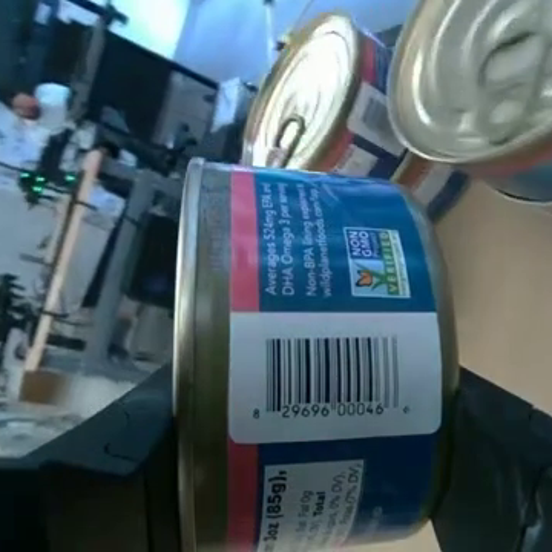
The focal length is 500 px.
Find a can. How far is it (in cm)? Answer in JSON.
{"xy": [315, 338], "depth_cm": 7.3}
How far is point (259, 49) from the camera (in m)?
2.87
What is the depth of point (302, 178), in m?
0.09
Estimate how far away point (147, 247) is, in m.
2.57
